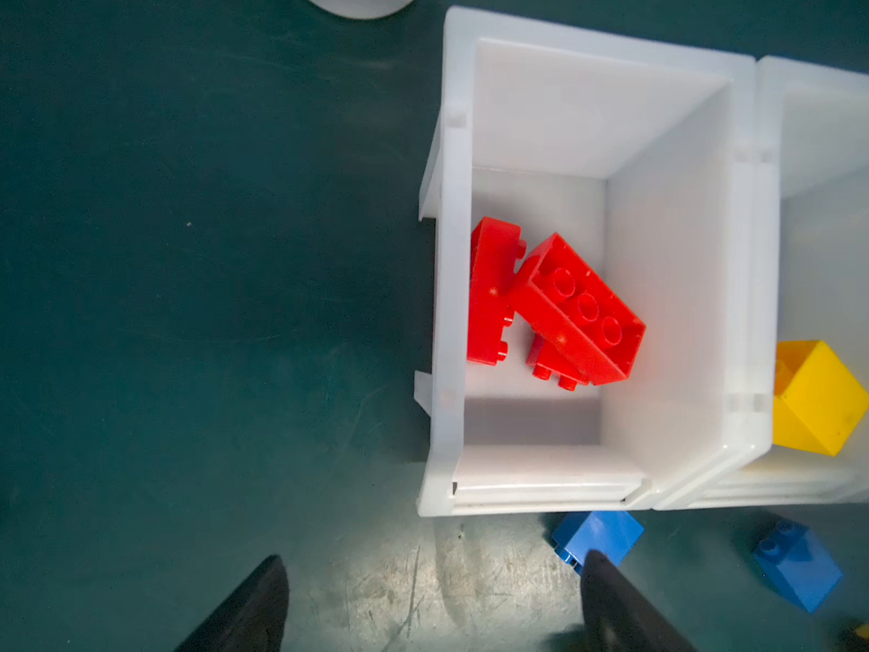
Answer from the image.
Would a small pan to the left move the blue lego located at column 792, row 555 closer to the edge of the picture?
yes

With y growing downward, would a filter keeping objects whose y is smaller than the y of the blue lego located at column 792, row 555 keep the yellow lego located at column 820, row 406?
yes

Would you need to subtract from the yellow lego located at column 820, row 406's x-coordinate to reach the centre's x?
yes

To tow the blue lego located at column 792, row 555 toward the nearer side edge of the picture, do you pull it right?
yes

